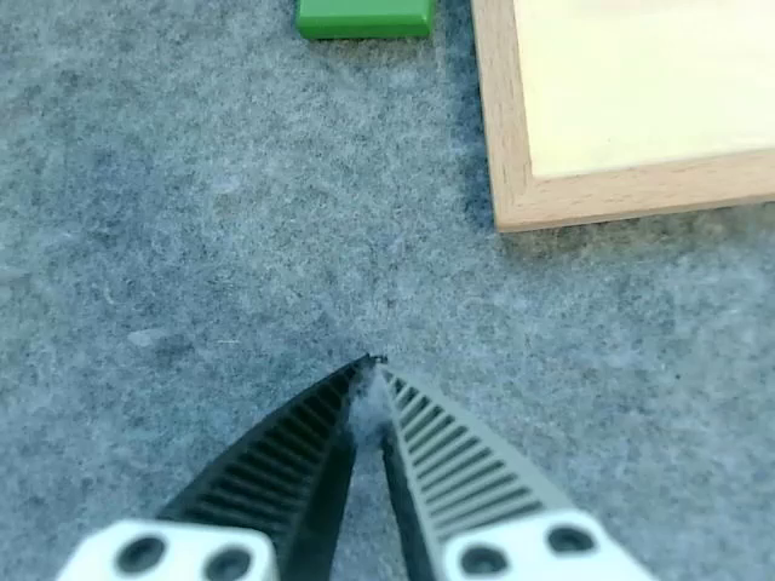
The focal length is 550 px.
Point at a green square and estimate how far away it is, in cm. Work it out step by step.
Location: (362, 18)
Opposite edges: (296, 19), (432, 19)
Apparent span = 432 - 296 = 136 px
Physical span ≈ 3.6 cm
Distance from the camera = focal length · physical span / apparent span = 550 · 3.6 / 136 = 14.6 cm
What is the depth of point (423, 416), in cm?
10.2
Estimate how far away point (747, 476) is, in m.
0.120
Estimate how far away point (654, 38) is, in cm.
12.8
